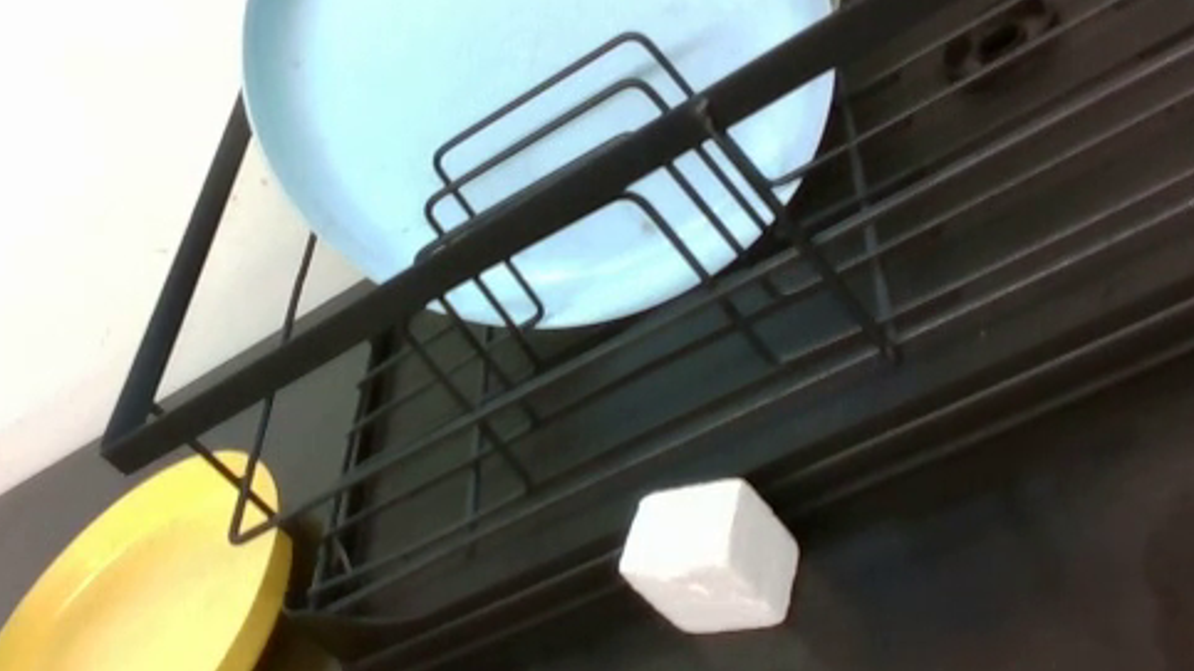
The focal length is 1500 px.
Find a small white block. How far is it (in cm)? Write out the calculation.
Pixel: (709, 553)
Edges: (619, 566), (797, 548)
Apparent size = √((797 - 619)² + (566 - 548)²) = 179 px
Real size ≈ 4.9 cm
Depth = focal length × real size / apparent size = 1500 × 4.9 / 179 = 41.1 cm
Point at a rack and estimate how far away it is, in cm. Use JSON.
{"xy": [984, 253], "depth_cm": 42.7}
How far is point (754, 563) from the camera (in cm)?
40.2
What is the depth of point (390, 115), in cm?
51.5
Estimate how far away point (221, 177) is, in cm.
56.1
